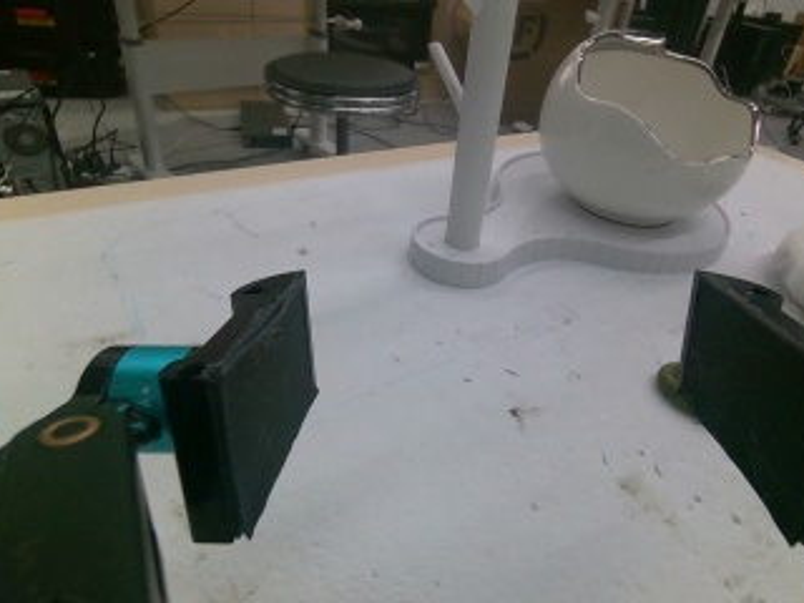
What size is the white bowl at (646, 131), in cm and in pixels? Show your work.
True size ≈ 12.4 cm
Opposite edges: (550, 85), (732, 182)
Size in the image = √((732 - 550)² + (182 - 85)²) = 206 px
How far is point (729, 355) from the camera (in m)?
0.091
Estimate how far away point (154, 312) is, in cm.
25.1
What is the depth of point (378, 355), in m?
0.245
